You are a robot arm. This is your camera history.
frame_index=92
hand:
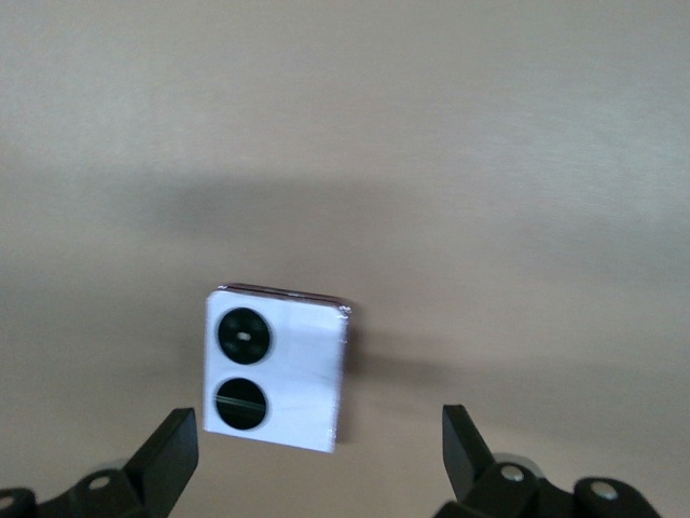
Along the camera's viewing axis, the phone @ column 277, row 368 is 220 mm out.
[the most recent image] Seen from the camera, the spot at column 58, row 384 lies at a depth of 257 mm.
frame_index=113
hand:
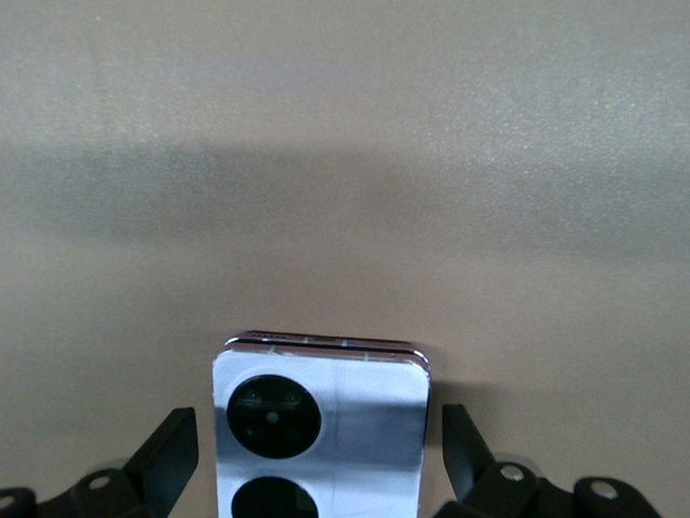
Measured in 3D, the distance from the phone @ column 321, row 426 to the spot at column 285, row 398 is 16 mm.
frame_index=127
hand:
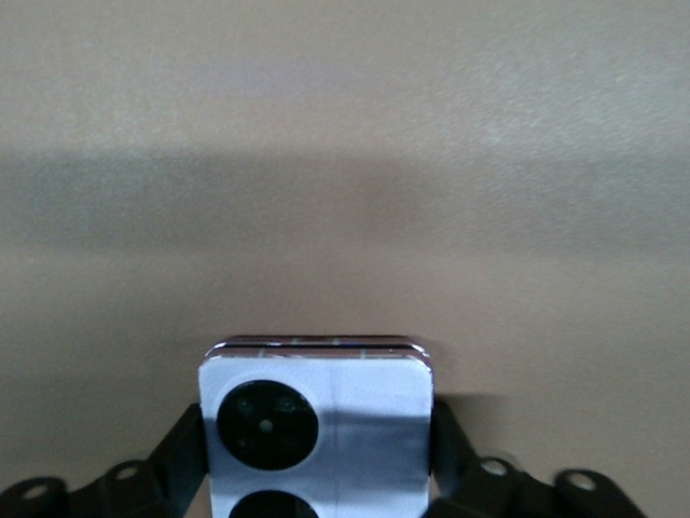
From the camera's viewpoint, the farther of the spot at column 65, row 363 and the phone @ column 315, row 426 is the spot at column 65, row 363.
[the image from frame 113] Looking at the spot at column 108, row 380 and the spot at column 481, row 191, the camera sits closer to the spot at column 481, row 191.
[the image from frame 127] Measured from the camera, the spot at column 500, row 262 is 134 mm away.
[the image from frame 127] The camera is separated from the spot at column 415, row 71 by 124 mm.
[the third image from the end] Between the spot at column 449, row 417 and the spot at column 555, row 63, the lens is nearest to the spot at column 449, row 417.
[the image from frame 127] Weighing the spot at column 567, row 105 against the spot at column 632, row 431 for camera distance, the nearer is the spot at column 567, row 105.
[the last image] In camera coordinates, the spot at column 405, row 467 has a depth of 135 mm.
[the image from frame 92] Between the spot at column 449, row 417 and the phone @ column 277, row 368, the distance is 109 mm.
